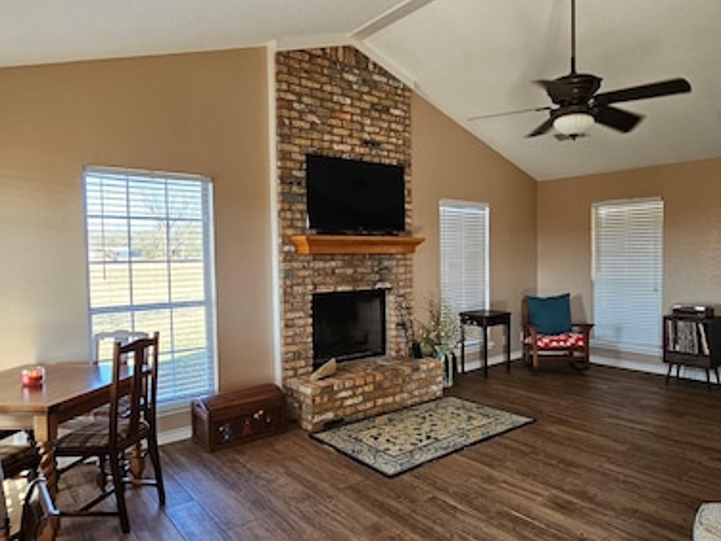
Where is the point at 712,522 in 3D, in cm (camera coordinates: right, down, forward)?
(105, 75, 147)

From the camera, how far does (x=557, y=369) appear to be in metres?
6.06

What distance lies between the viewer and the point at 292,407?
4.46 m

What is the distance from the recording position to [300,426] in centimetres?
436

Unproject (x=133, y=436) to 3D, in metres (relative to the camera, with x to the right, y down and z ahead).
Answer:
(-1.24, 0.92, 3.03)

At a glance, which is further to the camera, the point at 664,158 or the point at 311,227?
the point at 664,158

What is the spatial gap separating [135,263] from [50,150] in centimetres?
91

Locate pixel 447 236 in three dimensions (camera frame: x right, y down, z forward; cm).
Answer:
(102, -39, 595)

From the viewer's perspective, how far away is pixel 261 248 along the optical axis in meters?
4.53

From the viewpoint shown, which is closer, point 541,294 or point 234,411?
point 234,411

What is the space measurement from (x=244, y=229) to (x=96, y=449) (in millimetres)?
2044

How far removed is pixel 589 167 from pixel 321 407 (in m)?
4.31

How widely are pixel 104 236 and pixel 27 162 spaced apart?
64cm

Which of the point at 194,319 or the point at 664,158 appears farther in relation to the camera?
the point at 664,158

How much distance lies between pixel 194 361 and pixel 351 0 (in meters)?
2.96

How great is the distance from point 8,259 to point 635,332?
605 cm

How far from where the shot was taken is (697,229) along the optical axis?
538 centimetres

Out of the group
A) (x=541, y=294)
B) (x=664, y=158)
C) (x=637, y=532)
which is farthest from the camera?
(x=541, y=294)

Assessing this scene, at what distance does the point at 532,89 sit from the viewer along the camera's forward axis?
482 cm

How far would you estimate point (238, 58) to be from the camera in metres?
4.34

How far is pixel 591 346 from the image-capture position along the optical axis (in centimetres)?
638

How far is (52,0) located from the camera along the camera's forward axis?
107 inches

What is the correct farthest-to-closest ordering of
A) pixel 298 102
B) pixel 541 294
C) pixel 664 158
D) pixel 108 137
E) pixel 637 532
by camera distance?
pixel 541 294
pixel 664 158
pixel 298 102
pixel 108 137
pixel 637 532
